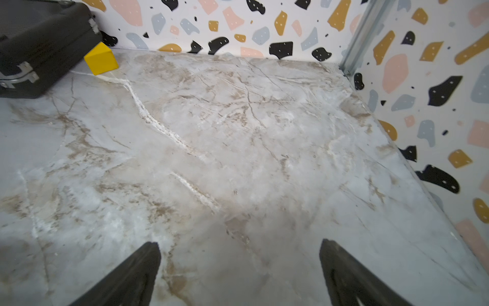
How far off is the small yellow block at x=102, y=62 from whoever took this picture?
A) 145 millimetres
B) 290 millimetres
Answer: B) 290 millimetres
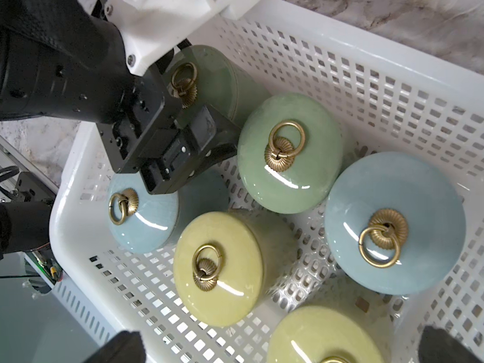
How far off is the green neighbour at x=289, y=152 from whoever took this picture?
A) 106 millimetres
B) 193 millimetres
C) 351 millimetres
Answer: B) 193 millimetres
